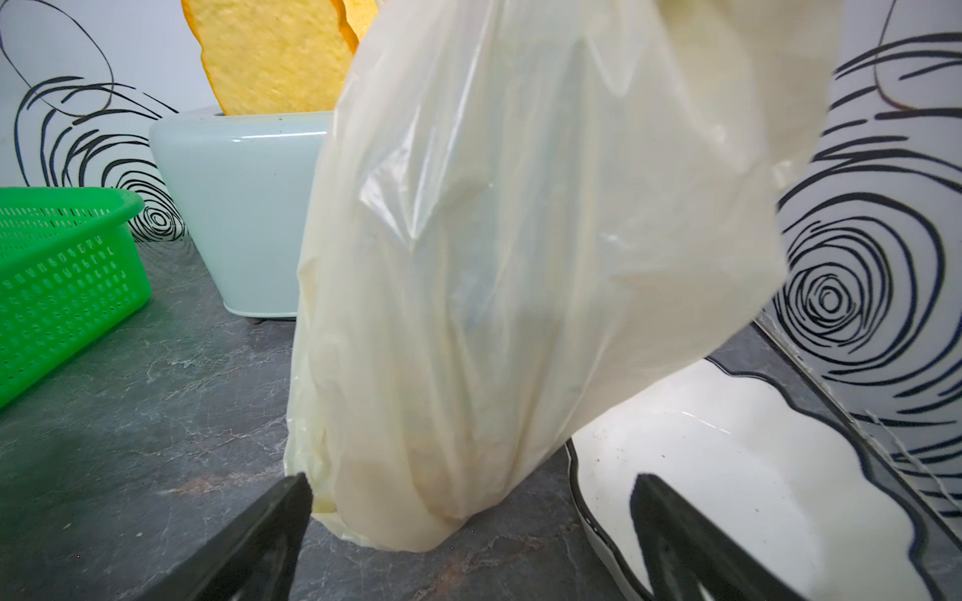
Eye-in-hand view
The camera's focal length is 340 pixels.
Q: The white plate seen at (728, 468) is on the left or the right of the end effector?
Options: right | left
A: right
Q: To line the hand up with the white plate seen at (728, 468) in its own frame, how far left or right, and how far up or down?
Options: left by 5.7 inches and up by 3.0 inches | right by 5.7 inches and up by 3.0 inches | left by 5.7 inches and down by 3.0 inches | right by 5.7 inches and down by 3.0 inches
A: right by 5.7 inches and down by 3.0 inches
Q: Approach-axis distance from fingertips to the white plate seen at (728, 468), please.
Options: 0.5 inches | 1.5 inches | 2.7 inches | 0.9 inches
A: 2.7 inches
